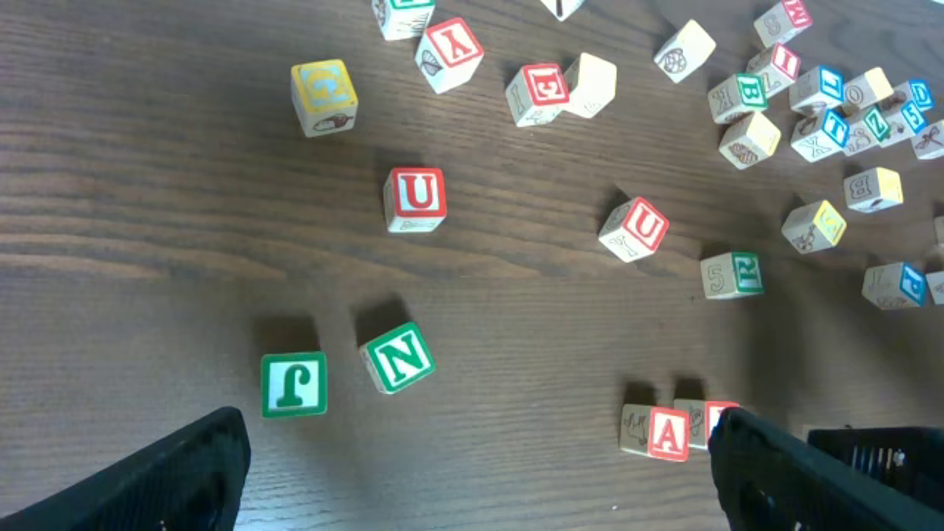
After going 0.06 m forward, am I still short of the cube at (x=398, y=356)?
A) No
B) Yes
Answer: B
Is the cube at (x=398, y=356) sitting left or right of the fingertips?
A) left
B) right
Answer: A
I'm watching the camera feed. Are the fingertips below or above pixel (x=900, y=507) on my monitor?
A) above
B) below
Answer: A
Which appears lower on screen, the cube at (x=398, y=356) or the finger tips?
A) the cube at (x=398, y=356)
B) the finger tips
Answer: B
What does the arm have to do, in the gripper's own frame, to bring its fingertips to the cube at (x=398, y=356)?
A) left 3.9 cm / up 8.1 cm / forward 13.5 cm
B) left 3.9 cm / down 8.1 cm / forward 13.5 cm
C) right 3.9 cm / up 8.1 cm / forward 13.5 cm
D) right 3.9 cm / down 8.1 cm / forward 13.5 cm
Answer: B
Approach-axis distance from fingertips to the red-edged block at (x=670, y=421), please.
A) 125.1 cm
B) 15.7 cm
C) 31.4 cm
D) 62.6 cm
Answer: B
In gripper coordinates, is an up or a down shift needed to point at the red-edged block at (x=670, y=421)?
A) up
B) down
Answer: B
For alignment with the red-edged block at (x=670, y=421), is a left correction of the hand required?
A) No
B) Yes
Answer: A
